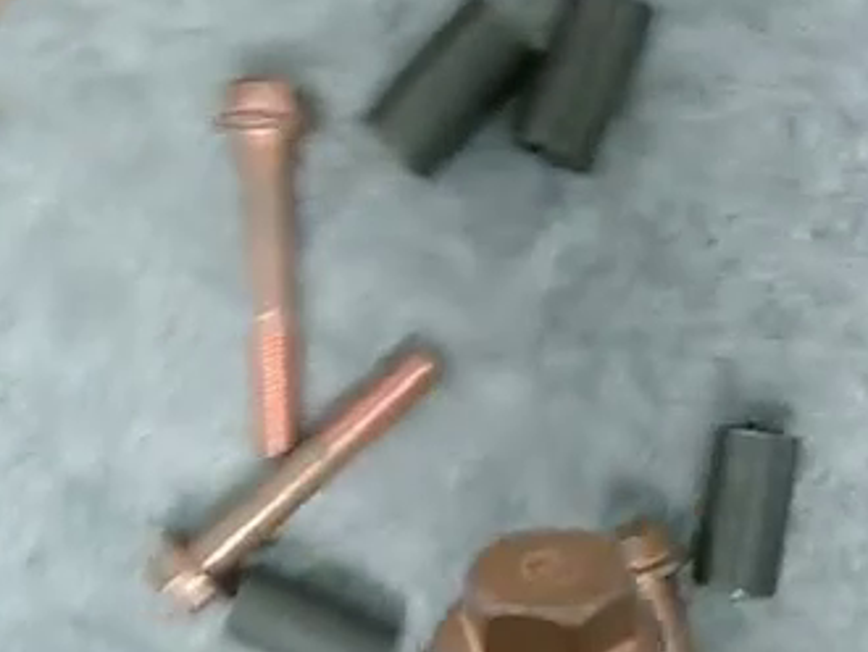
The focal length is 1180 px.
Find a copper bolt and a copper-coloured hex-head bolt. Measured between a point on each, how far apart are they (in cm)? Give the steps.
Copper bolt: at (190, 571), depth ≈ 24.5 cm
Copper-coloured hex-head bolt: at (261, 119), depth ≈ 23.4 cm
Gap across the image ≈ 9.1 cm
Depth gap = 24.5 - 23.4 = 1.1 cm
Straight-line distance = √(gap across the image² + depth gap²) = √(9.1² + 1.1²) = 9.2 cm
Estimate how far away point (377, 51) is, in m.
0.247
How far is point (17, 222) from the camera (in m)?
0.254
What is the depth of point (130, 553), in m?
0.261
